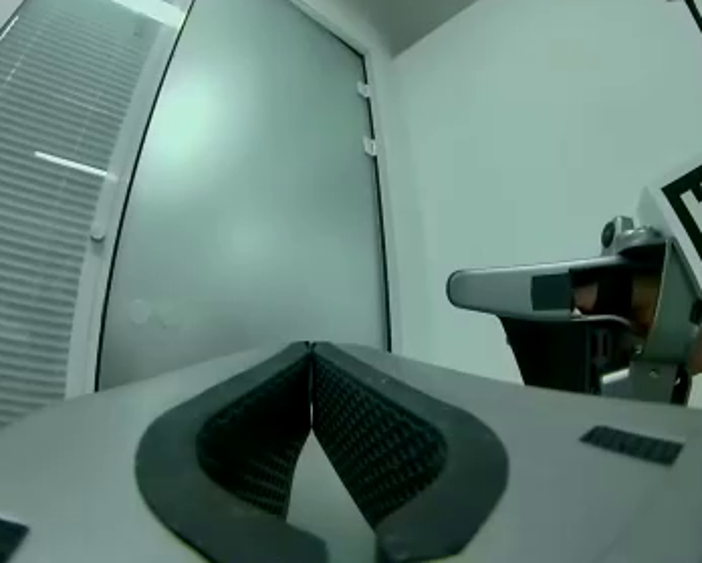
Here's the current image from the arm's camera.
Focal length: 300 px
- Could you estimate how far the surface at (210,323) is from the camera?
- roughly 26in
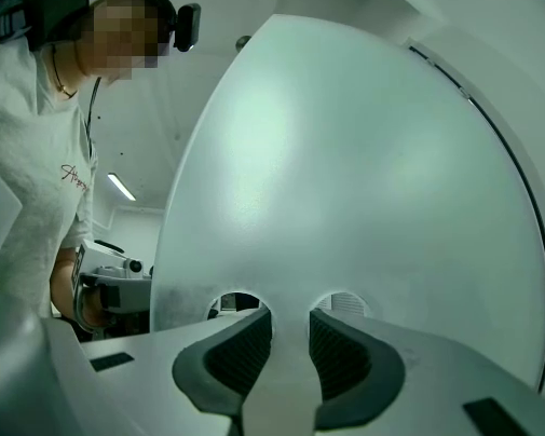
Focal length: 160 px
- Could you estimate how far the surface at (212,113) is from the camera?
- roughly 5in
